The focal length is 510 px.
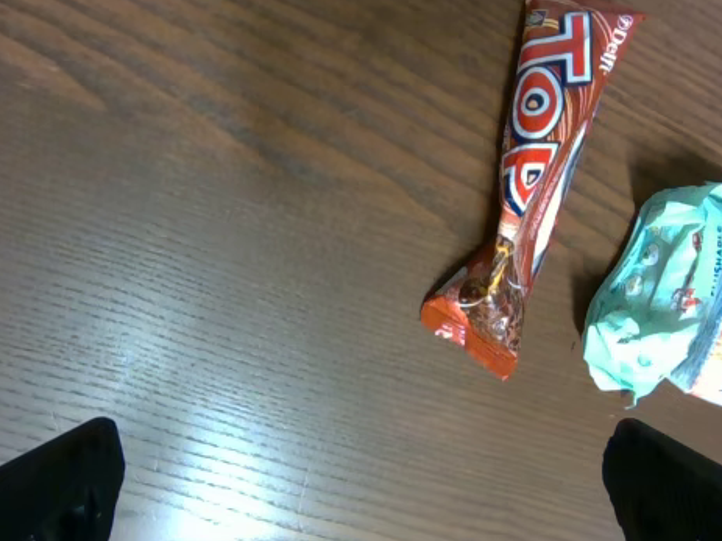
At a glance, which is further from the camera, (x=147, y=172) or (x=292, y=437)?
(x=292, y=437)

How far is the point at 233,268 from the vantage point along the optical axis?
0.782ft

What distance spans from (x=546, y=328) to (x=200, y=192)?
0.191 m

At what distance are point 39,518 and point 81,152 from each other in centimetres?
18.3

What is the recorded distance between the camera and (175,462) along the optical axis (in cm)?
25.3

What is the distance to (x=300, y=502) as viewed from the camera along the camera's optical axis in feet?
0.885

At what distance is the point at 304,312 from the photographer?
249 mm

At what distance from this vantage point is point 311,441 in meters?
0.264

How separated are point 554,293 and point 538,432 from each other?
8.2 cm

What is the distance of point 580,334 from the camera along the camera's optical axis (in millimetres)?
279

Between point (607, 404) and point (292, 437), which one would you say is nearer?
point (292, 437)

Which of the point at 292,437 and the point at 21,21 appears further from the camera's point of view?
the point at 292,437

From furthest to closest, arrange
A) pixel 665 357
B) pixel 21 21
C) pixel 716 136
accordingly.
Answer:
1. pixel 716 136
2. pixel 665 357
3. pixel 21 21

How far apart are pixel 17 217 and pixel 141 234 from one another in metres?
0.051

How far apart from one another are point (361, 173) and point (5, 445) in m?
0.211

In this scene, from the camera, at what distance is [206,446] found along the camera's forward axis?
0.254 meters

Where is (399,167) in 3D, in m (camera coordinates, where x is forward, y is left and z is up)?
(0.242, -0.019, 0.049)

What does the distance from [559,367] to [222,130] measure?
0.704 ft

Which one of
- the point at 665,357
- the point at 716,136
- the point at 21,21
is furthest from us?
the point at 716,136

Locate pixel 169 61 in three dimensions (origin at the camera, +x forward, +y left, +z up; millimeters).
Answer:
(215, 82, 89)

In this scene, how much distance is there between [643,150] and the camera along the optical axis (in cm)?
26.2

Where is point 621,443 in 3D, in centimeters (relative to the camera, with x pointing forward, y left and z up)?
(9.0, -4.7, -3.1)

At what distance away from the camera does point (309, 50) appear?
224mm
